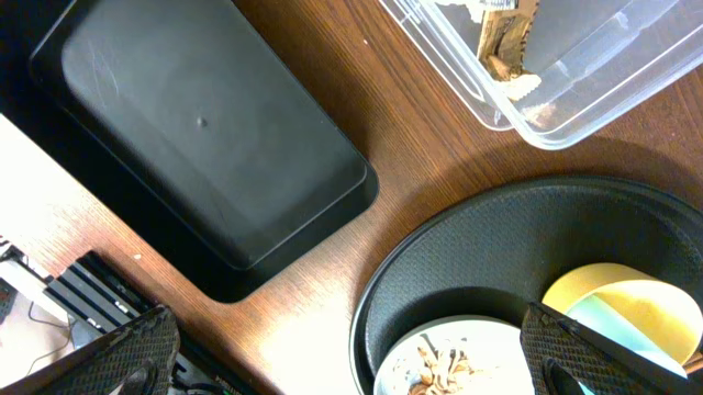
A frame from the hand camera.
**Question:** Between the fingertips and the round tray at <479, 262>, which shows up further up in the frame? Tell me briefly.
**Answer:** In the frame, the round tray at <479, 262> appears further up.

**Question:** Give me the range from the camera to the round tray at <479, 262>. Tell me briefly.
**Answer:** It's about 13.0 inches away.

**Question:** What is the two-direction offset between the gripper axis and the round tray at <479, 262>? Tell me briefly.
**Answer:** It's 4.6 inches to the right and 5.0 inches down.

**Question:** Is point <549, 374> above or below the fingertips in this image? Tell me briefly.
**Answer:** In the image, point <549, 374> is below the fingertips.

